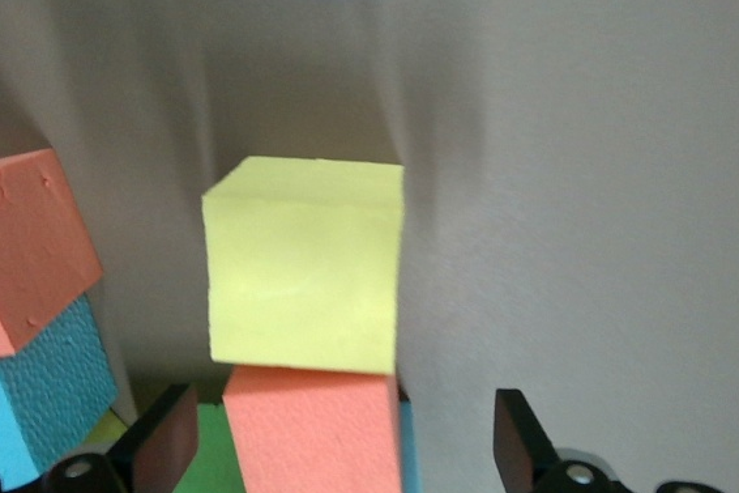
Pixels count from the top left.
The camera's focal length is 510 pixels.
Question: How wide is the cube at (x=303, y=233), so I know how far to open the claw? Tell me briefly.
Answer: For the cube at (x=303, y=233), the width is 5.9 cm.

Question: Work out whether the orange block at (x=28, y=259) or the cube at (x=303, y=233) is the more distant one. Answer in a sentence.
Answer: Comparing the cube at (x=303, y=233) and the orange block at (x=28, y=259), the more distant object is the orange block.

